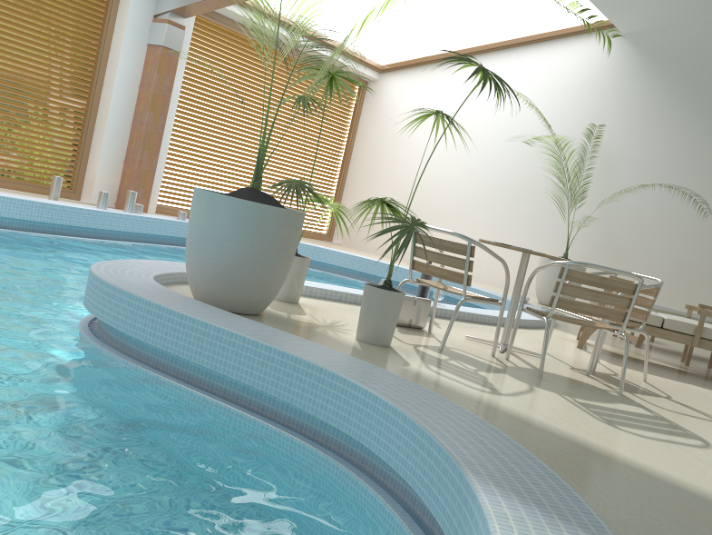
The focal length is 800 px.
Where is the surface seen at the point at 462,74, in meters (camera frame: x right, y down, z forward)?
(1.79, -3.23, 13.54)

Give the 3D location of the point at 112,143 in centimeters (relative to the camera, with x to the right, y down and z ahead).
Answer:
(-315, -161, 1053)

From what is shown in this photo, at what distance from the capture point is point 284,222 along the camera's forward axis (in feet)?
14.8

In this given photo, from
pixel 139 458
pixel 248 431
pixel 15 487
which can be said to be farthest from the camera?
pixel 248 431

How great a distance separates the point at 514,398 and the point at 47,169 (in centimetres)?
824

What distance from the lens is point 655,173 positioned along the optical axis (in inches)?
453

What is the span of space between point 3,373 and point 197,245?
54.8 inches

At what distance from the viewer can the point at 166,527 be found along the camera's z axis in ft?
7.50

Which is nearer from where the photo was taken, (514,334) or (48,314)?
(48,314)

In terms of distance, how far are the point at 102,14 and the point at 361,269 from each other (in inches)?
188

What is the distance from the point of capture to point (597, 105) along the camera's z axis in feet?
39.7

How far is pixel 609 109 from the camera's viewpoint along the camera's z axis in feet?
39.3

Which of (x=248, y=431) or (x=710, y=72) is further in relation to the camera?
(x=710, y=72)

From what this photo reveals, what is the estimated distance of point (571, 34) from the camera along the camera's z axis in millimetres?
12348

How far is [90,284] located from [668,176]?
9247mm

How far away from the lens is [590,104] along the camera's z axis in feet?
39.9

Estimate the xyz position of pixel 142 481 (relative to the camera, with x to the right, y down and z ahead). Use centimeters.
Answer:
(-68, 68, 257)

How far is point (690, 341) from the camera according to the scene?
658 centimetres

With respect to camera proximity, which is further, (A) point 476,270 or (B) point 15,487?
(A) point 476,270

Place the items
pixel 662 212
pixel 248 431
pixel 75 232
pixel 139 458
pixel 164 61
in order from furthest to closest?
pixel 662 212 > pixel 164 61 > pixel 75 232 > pixel 248 431 > pixel 139 458

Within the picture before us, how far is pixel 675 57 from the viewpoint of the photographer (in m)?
11.5

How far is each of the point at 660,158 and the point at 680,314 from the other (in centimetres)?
411

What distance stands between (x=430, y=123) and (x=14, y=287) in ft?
31.5
